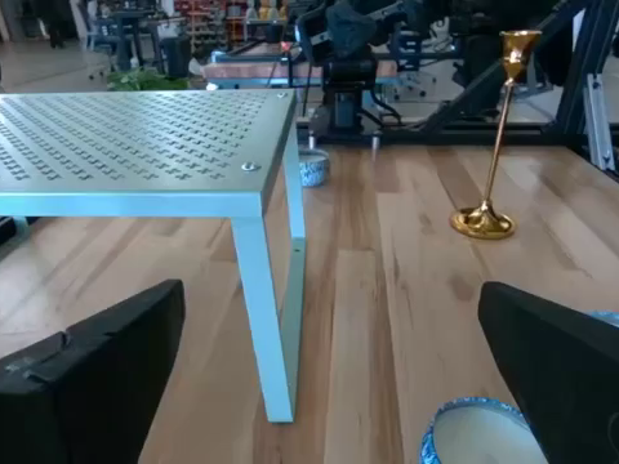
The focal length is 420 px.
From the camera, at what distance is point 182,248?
43.1 centimetres

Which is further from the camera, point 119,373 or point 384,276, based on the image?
point 384,276

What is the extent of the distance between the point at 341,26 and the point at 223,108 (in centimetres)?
25.8

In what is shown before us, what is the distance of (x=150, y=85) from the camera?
658mm

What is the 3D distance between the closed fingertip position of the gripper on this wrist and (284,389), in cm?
14.3

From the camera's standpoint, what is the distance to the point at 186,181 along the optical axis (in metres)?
0.188

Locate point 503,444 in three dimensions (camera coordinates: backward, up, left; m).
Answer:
(-0.203, -0.103, -0.094)

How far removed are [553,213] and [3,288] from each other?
58.1 cm

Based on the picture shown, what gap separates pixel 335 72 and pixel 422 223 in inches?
12.75

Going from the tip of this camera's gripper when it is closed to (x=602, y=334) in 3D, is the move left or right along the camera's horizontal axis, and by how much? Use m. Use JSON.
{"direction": "right", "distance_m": 0.046}

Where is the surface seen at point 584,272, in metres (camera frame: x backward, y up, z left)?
(-0.384, -0.037, -0.249)

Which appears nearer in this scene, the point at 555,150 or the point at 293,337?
the point at 293,337

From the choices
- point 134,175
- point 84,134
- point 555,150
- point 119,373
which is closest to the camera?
point 119,373

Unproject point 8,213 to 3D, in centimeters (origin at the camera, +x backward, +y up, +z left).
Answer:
(-18.5, 0.9, 13.7)

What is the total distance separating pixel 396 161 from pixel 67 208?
1.762 feet

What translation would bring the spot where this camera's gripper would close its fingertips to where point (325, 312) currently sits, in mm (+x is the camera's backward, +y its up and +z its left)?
(-230, -45, -6)

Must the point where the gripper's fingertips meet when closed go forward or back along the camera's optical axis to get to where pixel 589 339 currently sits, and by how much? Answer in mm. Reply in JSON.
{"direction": "back", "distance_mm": 35}

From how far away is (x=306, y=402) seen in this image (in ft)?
0.859

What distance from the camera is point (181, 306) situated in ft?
0.344

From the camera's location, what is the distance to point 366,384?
10.79 inches

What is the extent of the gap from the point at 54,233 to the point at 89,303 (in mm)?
162

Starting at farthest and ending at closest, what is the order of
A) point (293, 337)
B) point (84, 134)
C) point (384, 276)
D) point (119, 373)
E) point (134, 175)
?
point (384, 276) → point (293, 337) → point (84, 134) → point (134, 175) → point (119, 373)

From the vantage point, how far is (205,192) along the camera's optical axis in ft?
0.580

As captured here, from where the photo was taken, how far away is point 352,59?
652 millimetres

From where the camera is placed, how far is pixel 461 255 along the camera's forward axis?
0.411 m

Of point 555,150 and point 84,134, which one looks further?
point 555,150

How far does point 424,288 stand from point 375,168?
11.80 inches
